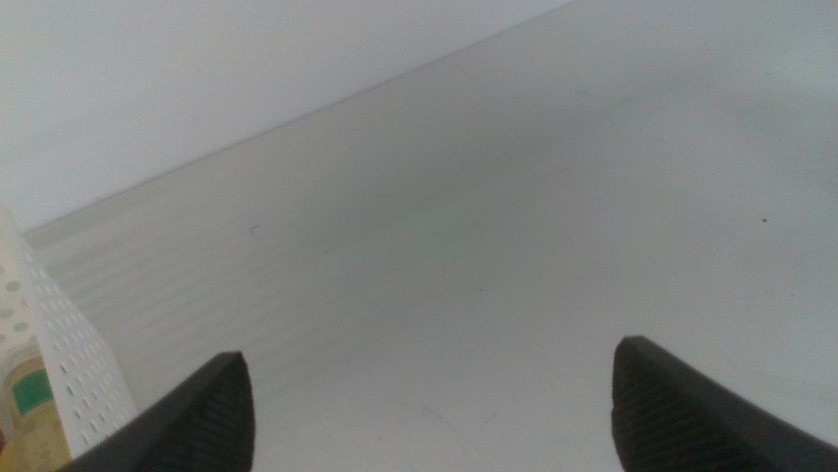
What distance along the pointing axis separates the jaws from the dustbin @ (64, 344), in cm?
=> 18.5
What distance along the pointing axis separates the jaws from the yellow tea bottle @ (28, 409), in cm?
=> 19.2
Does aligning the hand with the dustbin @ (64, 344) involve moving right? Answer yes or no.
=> No.
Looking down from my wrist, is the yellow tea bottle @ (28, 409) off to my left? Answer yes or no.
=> Yes.
